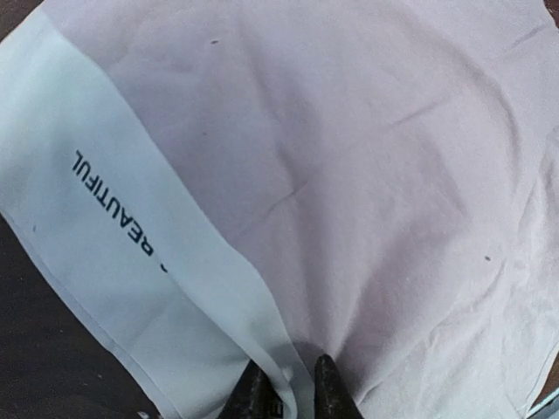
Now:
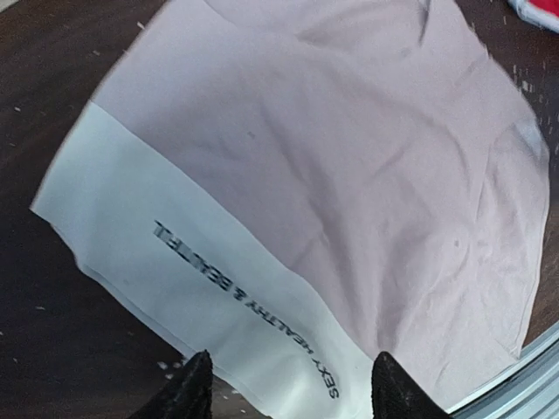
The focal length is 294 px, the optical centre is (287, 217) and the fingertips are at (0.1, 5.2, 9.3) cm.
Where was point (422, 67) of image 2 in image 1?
[472, 6]
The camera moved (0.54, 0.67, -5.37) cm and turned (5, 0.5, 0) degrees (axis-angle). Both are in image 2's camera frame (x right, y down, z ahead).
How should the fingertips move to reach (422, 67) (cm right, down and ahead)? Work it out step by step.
Match in image 1: (472, 6)
Lens distortion: too large to triangulate
Depth by eye ≈ 15.5 cm
Right of the camera ≈ 8.5 cm
Down from the camera ≈ -9.4 cm
Offset = (right, down, depth) - fingertips = (8.5, -9.4, 15.5) - (0.1, 5.2, 9.3) = (8.4, -14.6, 6.2) cm
Between the fingers? no
